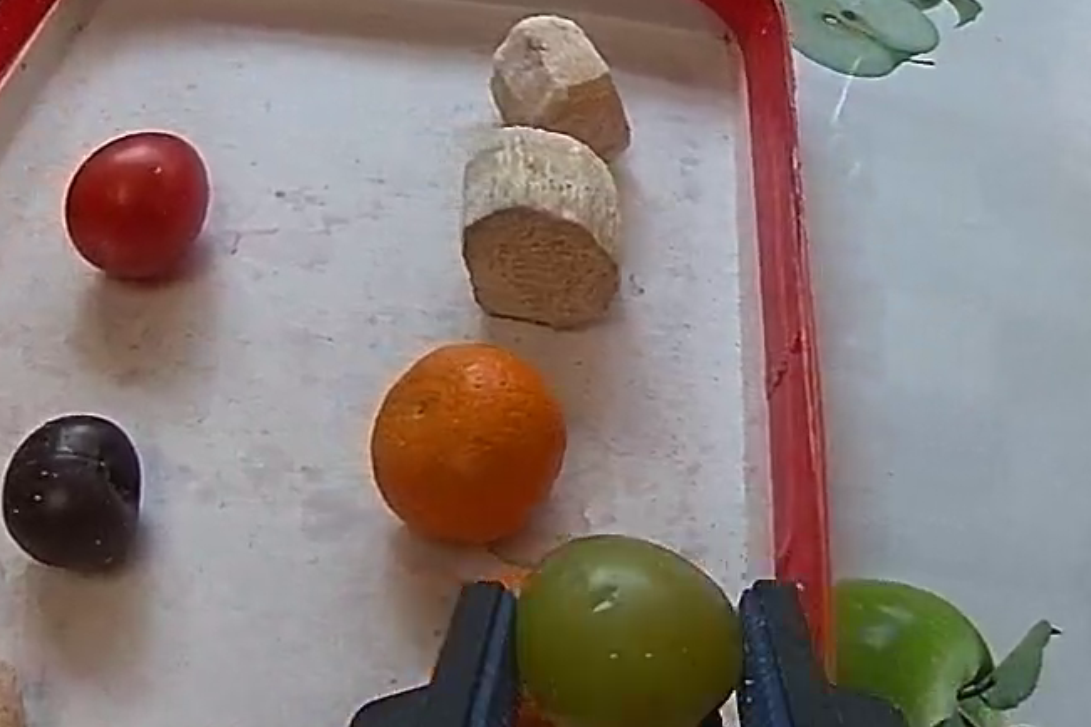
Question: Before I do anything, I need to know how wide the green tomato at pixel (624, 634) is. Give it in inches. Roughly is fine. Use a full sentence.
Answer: To fit around the green tomato at pixel (624, 634), the fingers should spread 1 in.

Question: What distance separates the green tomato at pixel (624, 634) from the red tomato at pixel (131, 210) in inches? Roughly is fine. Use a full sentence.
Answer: Measured in 3D, the distance from the green tomato at pixel (624, 634) to the red tomato at pixel (131, 210) is 6 in.

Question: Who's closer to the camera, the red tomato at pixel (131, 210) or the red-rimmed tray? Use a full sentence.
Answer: Looking at the red tomato at pixel (131, 210) and the red-rimmed tray, what sits nearer the lens is the red tomato.

